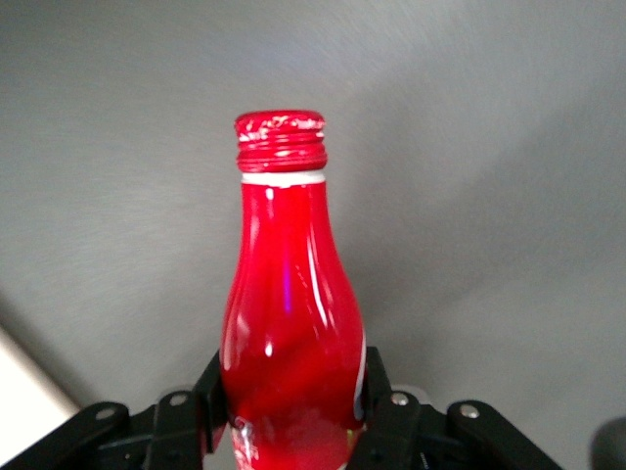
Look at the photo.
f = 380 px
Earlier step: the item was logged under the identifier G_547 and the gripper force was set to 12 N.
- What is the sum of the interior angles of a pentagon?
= 540 degrees
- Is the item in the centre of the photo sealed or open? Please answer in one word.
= Sealed
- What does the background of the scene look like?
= The background is a mostly plain grey surface with soft shadows.
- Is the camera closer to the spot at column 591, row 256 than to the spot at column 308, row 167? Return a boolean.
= false
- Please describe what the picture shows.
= The picture shows a glossy red bottle with a red cap positioned between the black fingers of a gripper.
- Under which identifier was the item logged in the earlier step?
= The item was logged under the identifier G_547.
